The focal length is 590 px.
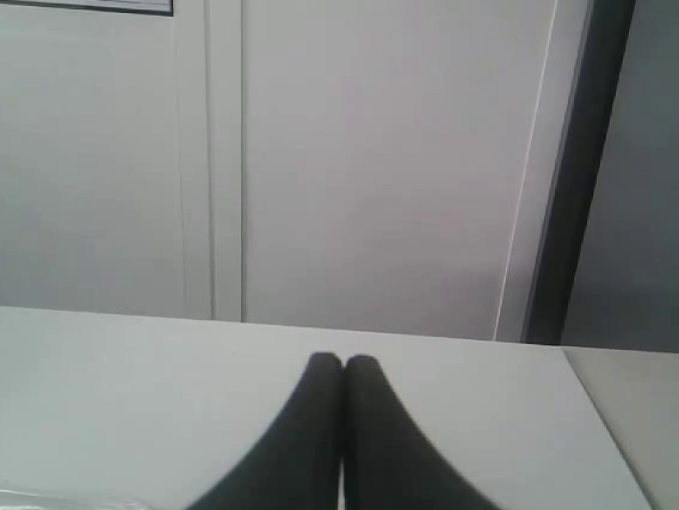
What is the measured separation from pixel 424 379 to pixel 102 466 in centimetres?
34.6

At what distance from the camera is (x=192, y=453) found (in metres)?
0.568

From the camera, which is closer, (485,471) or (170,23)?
(485,471)

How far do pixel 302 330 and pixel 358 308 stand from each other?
0.267 meters

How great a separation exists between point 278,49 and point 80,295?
1.839ft

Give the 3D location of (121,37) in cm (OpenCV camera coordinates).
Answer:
(-33.2, -33.1, 89.6)

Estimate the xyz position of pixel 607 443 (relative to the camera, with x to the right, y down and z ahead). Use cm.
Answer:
(26.7, 18.7, 59.3)

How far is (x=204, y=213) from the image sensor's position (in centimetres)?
98.5

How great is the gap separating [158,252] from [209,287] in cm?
10.5

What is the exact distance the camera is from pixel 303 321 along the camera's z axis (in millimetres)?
1053

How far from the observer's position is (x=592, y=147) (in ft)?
2.920

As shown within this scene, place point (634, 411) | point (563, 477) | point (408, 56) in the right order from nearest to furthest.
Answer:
point (563, 477) → point (634, 411) → point (408, 56)

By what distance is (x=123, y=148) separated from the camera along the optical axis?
3.136ft

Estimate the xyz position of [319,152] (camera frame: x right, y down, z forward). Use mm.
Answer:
(-33, -165, 938)

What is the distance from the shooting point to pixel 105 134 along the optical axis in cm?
95.0

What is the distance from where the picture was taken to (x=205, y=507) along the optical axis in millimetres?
67

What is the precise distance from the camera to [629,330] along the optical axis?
1001mm

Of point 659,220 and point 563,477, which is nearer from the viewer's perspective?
point 563,477

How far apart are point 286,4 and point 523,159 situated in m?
0.431

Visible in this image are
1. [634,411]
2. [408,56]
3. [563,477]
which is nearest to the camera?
[563,477]

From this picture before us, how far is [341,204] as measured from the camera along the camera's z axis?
3.173 ft

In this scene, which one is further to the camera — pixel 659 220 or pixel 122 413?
pixel 659 220

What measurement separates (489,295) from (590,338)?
0.611 ft
